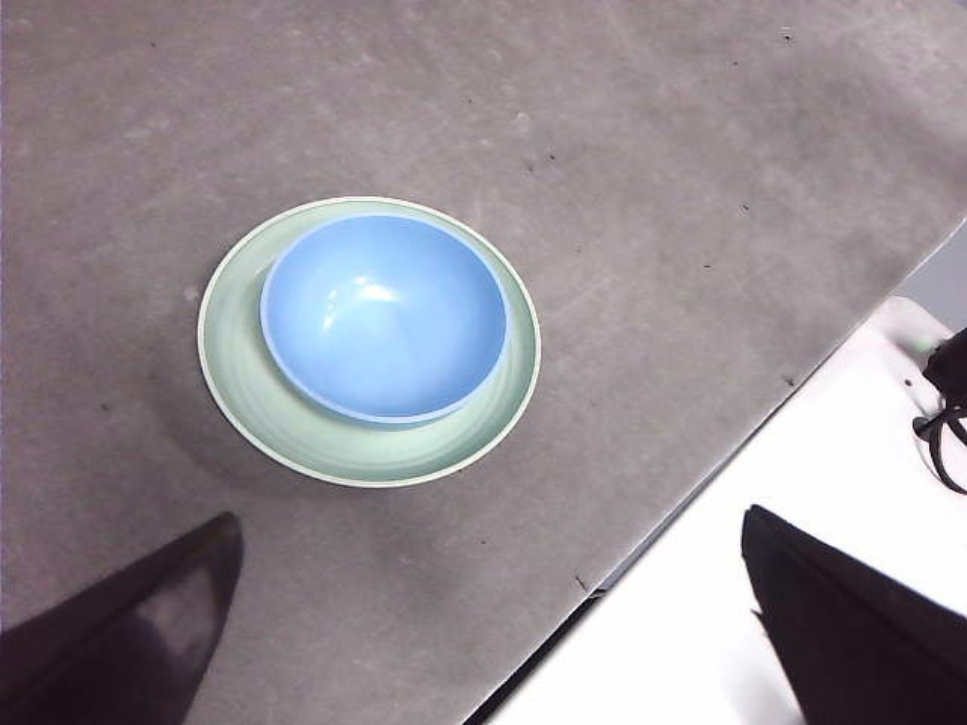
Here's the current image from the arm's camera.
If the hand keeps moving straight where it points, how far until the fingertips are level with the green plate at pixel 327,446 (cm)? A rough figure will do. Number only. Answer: 23
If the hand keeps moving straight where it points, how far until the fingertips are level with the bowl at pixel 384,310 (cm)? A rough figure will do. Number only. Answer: 32
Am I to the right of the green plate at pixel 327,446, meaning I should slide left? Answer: Yes
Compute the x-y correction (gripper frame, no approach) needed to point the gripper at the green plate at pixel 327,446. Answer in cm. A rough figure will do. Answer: left: 9 and down: 11
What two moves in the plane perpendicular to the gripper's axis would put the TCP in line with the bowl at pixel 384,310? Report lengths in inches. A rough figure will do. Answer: left: 3 and down: 2
